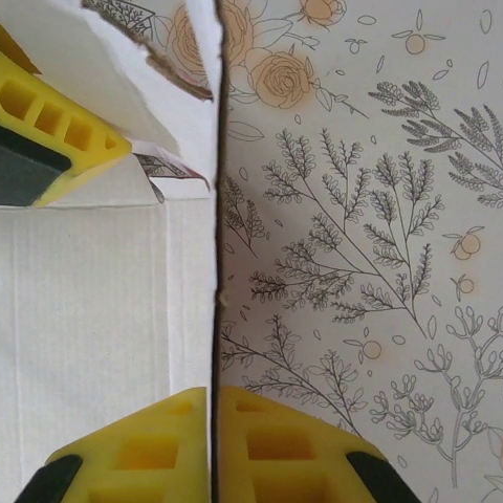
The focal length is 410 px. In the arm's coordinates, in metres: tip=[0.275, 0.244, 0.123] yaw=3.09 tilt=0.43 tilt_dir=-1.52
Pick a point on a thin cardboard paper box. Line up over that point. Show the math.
Thin cardboard paper box: pixel (26, 327)
Going straight down, the gripper lands at: (219, 319)
Offset right in the image ≈ -0.099 m
Offset up in the image ≈ -0.004 m
Image right, in the arm's axes = (cos(yaw), sin(yaw)) = (cos(3.09), sin(3.09)) = (-0.999, 0.052)
Image up, in the arm's axes = (-sin(yaw), cos(yaw)) = (-0.052, -0.999)
Move = offset right × image right + offset up × image up = -0.099 × (-0.999, 0.052) + (-0.004) × (-0.052, -0.999) = (0.099, -0.001) m
New position = tip + move = (0.275, 0.244) + (0.099, -0.001) = (0.374, 0.243) m
Distance to move = √(0.099² + (-0.001)²) = 0.099 m
Lined up before the move (within 0.02 m)? 0.099 ≥ 0.02, so no
